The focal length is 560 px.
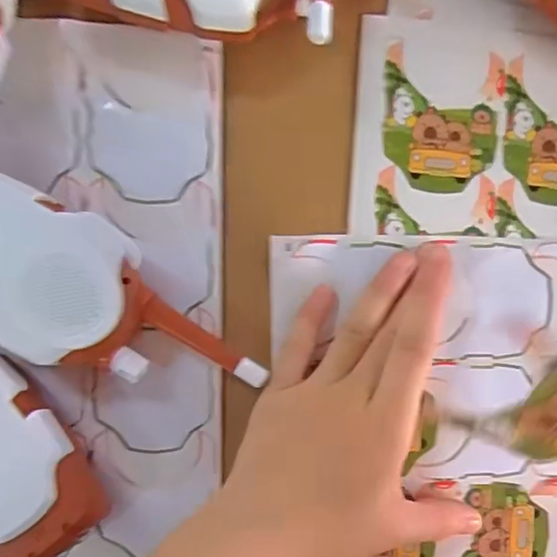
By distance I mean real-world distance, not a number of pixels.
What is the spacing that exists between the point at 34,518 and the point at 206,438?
8.1 centimetres

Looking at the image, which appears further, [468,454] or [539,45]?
[539,45]

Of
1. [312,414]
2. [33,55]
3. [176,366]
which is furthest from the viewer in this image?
[33,55]

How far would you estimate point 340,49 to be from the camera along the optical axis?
1.003 ft

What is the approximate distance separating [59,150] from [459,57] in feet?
0.650

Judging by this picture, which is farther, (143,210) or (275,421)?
(143,210)

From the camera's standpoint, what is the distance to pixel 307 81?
1.000 feet

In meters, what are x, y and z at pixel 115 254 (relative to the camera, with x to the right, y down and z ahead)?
(-0.068, -0.006, 0.269)

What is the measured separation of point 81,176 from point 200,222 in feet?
0.192

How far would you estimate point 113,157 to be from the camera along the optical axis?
30.5 centimetres

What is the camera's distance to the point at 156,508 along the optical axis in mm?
274

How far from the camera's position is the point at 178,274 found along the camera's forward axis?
0.289 meters

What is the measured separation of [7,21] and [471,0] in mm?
217

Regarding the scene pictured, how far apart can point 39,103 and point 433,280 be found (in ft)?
0.664

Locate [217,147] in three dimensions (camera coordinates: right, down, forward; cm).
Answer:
(-2.6, -5.8, 30.2)

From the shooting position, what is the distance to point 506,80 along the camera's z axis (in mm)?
299

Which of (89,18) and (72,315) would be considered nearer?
(72,315)

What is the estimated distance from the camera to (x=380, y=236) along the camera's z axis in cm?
29.0

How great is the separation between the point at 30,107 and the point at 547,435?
0.901ft

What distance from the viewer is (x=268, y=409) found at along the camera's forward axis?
262mm

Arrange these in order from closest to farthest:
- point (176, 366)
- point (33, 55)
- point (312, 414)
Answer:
point (312, 414)
point (176, 366)
point (33, 55)

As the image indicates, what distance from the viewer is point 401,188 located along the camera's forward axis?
293 mm

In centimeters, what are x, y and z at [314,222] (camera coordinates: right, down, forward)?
(2.0, -2.4, 29.5)
